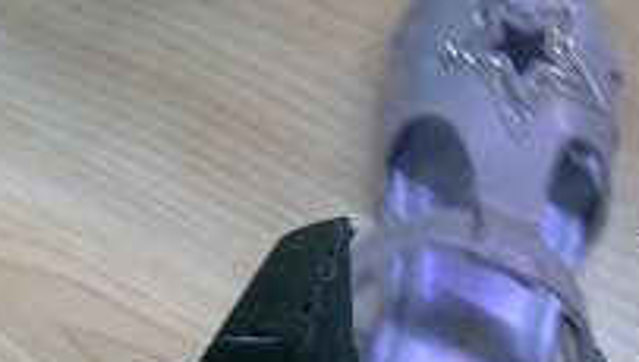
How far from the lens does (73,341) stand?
0.680 feet

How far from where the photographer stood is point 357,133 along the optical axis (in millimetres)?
220

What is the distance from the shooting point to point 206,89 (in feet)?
0.748

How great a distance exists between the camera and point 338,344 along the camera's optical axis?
0.091 meters

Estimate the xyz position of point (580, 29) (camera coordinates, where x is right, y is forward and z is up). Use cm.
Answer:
(7.3, 18.6, 4.3)

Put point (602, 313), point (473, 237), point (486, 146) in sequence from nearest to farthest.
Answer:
point (473, 237)
point (486, 146)
point (602, 313)

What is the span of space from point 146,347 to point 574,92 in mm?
139

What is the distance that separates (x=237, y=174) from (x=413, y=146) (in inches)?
2.50

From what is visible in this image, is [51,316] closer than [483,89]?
No

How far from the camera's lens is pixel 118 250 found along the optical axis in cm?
21.4

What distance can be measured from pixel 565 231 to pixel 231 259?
9.8 cm

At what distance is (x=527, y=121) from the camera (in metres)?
0.166

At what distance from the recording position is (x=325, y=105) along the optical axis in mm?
224

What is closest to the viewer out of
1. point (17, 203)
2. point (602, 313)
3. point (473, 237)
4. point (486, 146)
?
point (473, 237)

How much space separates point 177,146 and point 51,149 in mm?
37

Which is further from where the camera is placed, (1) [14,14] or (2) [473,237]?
(1) [14,14]

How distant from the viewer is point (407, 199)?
0.186 meters

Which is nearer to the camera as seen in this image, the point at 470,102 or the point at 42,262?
the point at 470,102

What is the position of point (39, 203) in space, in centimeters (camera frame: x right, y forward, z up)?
(-8.1, 22.1, -0.7)

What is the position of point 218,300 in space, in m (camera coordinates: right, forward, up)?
(-0.028, 0.206, -0.035)

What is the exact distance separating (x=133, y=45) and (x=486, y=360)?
0.489 ft

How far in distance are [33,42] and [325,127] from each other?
9.6 centimetres

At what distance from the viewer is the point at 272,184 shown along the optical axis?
0.217 meters
